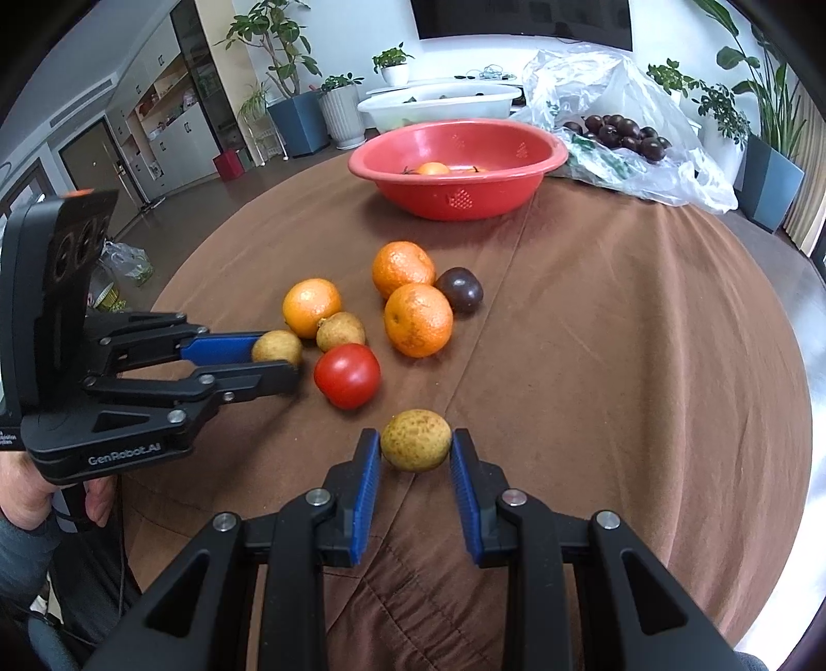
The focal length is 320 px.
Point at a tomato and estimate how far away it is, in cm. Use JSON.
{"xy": [348, 373], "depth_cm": 14.4}
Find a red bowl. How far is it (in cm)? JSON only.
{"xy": [514, 152], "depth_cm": 27.2}
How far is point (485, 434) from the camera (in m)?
0.14
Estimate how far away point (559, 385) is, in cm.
14.7
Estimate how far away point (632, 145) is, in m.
0.23
